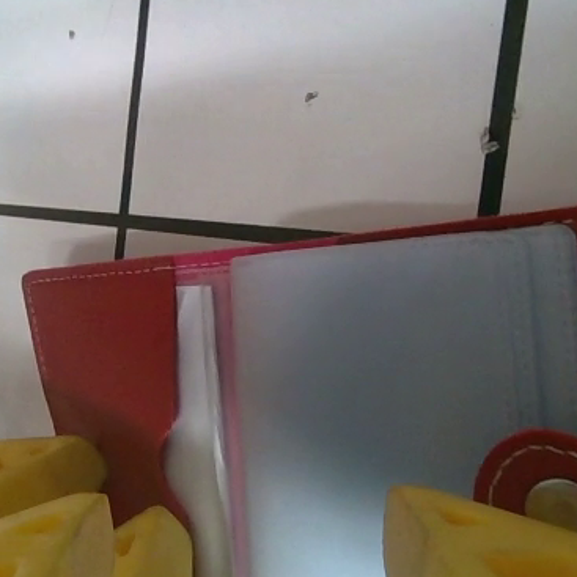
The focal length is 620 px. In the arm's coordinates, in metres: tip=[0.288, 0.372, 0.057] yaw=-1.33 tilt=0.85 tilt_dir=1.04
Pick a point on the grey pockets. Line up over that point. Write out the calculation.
Grey pockets: at (406, 382)
Spot straight below the gripper: (347, 486)
Gap right in the image ≈ 0.013 m
Gap up in the image ≈ 0.019 m
Image right, in the arm's axes = (cos(yaw), sin(yaw)) = (cos(-1.33), sin(-1.33)) = (0.238, -0.971)
Image up, in the arm's axes = (-sin(yaw), cos(yaw)) = (0.971, 0.238)
Move = gap right * image right + gap up * image up = 0.013 * (0.238, -0.971) + 0.019 * (0.971, 0.238) = (0.022, -0.008) m
New position = tip + move = (0.288, 0.372) + (0.022, -0.008) = (0.310, 0.364) m
Length of the move = sqrt(0.022^2 + (-0.008)^2) = 0.023 m
Lined up to begin with (within 0.02 m)? 0.023 >= 0.02, so no
